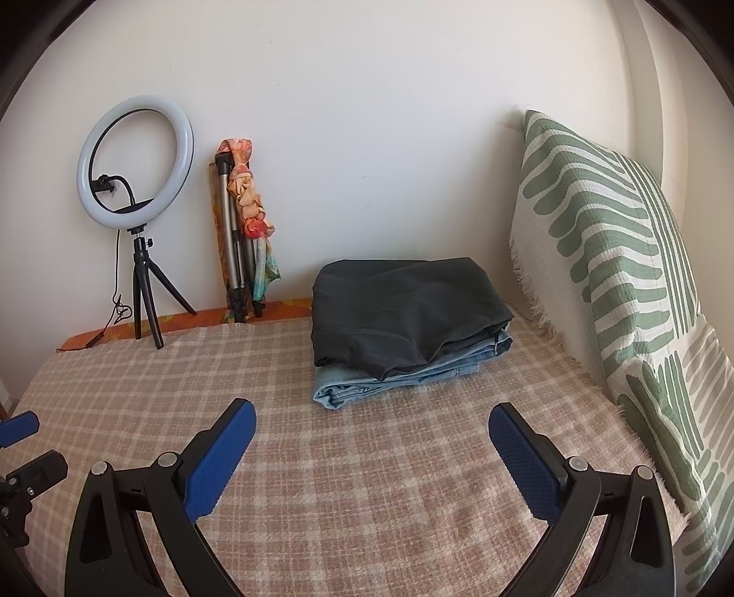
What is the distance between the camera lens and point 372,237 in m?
0.52

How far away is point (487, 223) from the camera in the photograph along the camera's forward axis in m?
0.54

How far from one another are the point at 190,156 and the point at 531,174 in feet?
2.02

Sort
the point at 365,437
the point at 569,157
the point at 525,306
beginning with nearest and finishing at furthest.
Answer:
the point at 365,437 < the point at 569,157 < the point at 525,306

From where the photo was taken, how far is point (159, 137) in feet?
1.05

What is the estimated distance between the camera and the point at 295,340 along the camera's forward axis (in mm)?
437

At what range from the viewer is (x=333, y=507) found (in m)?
0.21

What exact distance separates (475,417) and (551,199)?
40.5cm

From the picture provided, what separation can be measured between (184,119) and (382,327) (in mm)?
479

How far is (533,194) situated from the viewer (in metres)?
0.43

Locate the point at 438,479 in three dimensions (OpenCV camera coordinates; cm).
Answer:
(6.6, 15.7, 23.7)

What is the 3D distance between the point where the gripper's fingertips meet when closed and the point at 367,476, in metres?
0.16

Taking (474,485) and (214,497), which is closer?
(214,497)

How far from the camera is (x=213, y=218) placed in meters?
0.44

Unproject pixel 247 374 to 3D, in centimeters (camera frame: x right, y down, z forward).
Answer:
(-17.4, 7.9, 36.7)

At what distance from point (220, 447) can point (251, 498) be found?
201 millimetres

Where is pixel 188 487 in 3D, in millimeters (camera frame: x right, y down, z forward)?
(-49, 45, 54)

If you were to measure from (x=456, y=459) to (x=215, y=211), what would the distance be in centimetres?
52.5

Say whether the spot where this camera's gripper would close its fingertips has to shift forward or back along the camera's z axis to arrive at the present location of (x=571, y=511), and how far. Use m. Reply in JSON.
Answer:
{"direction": "back", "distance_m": 0.086}

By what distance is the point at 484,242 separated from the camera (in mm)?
569

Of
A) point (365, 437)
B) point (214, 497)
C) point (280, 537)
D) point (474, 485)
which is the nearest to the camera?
point (214, 497)

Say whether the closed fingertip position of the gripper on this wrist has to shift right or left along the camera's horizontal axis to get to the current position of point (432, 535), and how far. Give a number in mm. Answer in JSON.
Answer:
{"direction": "right", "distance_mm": 53}

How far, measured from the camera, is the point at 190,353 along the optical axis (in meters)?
0.40

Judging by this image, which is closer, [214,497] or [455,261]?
[214,497]

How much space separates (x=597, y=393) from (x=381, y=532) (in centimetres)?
35.3

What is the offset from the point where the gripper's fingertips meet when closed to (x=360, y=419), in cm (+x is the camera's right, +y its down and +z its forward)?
(-1.2, 7.8, 17.7)

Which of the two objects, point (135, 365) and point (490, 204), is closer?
point (135, 365)
